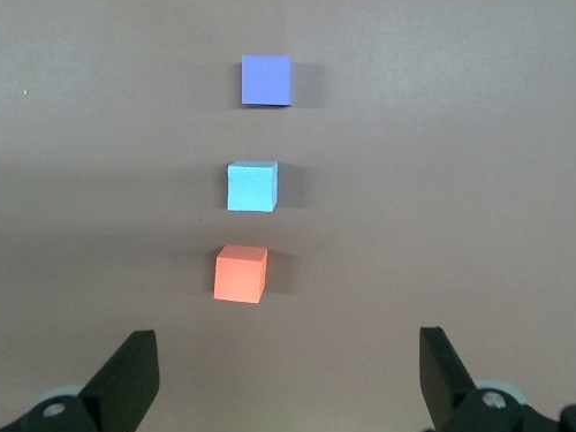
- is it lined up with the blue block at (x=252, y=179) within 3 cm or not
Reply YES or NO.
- NO.
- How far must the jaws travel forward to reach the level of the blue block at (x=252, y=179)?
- Something like 42 cm.
